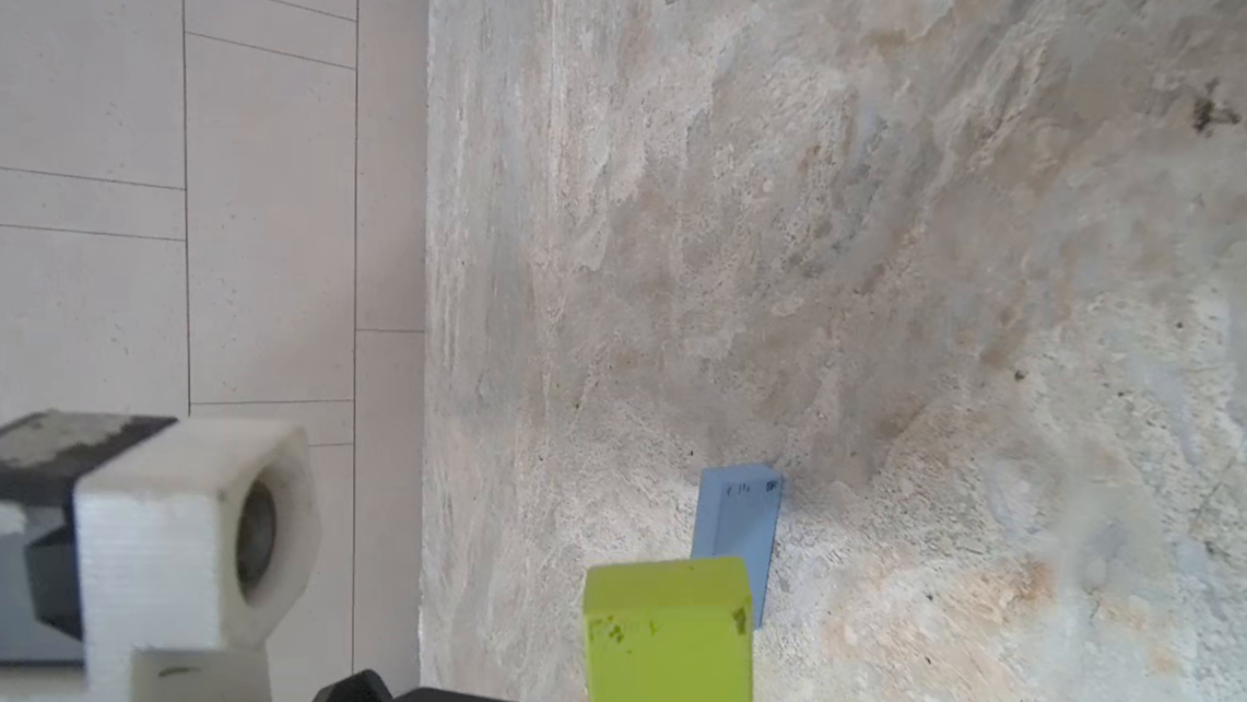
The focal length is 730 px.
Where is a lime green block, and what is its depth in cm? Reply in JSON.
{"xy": [665, 615], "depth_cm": 13.0}
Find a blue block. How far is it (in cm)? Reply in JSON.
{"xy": [737, 491], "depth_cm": 26.2}
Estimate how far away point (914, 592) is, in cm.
23.0
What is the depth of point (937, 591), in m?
0.223
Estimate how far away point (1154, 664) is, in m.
0.175
